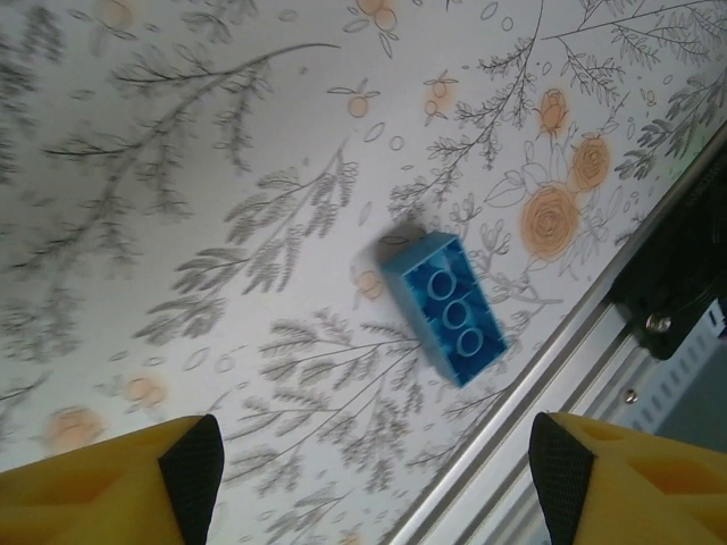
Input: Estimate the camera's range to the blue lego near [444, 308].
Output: 188 mm.
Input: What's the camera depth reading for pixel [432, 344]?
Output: 196 mm.
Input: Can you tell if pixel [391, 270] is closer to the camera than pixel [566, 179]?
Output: Yep.
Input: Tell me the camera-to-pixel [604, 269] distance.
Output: 257 mm.
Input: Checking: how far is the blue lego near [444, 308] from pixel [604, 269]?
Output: 128 mm.
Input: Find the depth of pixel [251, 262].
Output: 175 mm.
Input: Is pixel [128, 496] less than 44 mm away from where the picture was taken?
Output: Nope.
